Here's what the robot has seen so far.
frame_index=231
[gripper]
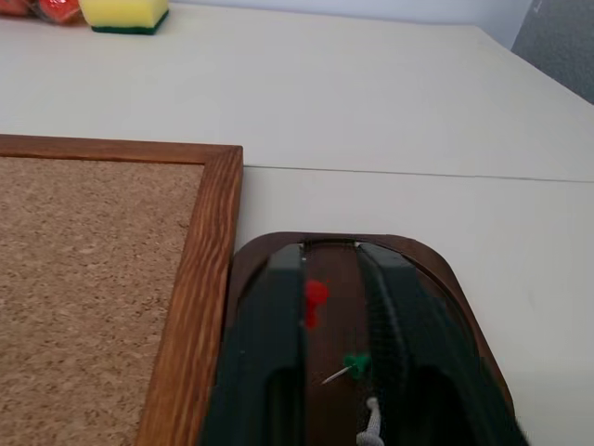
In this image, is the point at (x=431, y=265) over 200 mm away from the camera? No.
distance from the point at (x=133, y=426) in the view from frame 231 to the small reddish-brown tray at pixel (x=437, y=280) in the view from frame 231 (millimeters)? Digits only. 120
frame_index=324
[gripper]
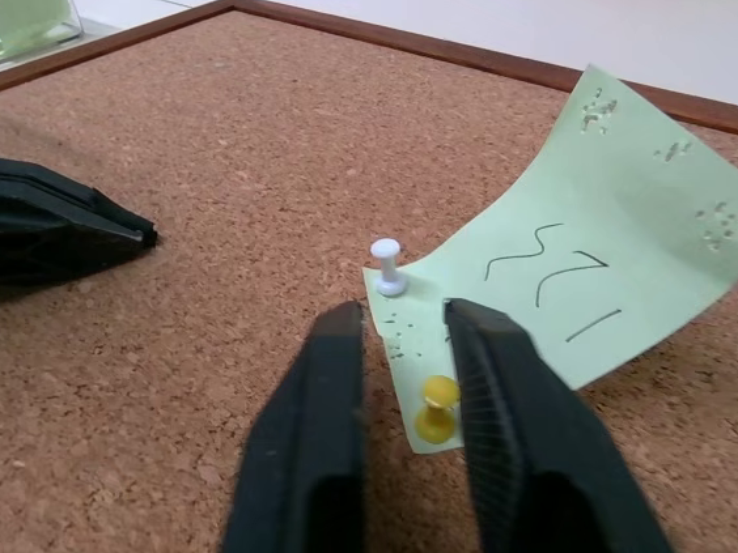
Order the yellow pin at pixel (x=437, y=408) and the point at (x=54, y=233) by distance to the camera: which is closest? yellow pin at pixel (x=437, y=408)
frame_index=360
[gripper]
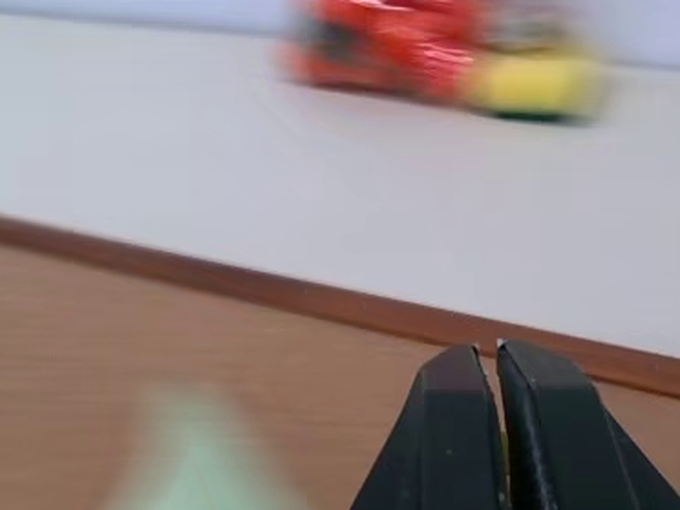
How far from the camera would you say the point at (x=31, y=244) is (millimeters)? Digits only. 313
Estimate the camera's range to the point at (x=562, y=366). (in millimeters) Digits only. 83
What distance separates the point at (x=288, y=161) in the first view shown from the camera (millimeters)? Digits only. 225
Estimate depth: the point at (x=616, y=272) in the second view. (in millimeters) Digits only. 109
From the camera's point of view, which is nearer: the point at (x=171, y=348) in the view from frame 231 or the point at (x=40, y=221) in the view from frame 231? point at (x=171, y=348) in the view from frame 231
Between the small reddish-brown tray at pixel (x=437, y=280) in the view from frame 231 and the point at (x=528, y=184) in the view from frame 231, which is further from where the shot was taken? point at (x=528, y=184) in the view from frame 231
